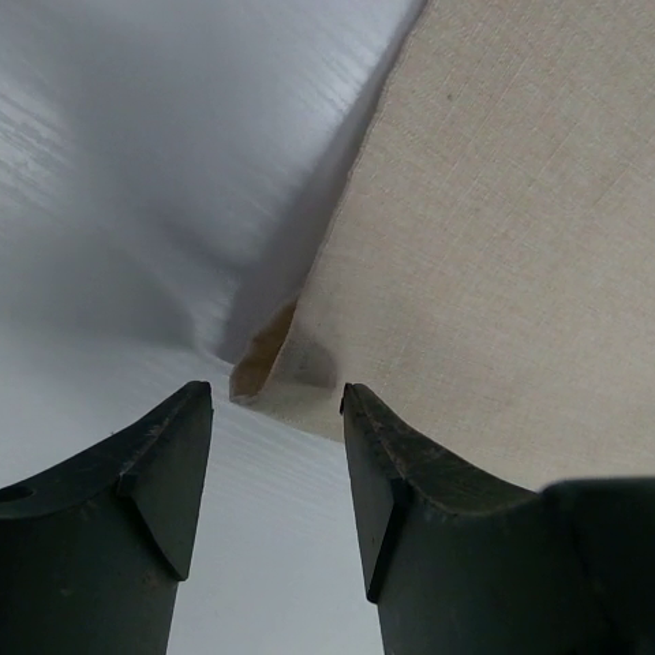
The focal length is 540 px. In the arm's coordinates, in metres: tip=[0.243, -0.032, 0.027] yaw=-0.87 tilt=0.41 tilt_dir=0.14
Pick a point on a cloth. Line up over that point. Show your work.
Cloth: at (519, 279)
Going straight down, the gripper lands at: (265, 361)
Offset right in the image ≈ 0.085 m
Offset up in the image ≈ 0.017 m
Image right, in the arm's axes = (cos(yaw), sin(yaw)) = (cos(-0.87), sin(-0.87)) = (0.645, -0.764)
Image up, in the arm's axes = (-sin(yaw), cos(yaw)) = (0.764, 0.645)
Move = offset right * image right + offset up * image up = 0.085 * (0.645, -0.764) + 0.017 * (0.764, 0.645) = (0.068, -0.054) m
Target = tip + move = (0.243, -0.032) + (0.068, -0.054) = (0.311, -0.086) m
Length of the move = sqrt(0.068^2 + (-0.054)^2) = 0.087 m
Lined up to begin with (within 0.02 m)? 0.087 >= 0.02, so no
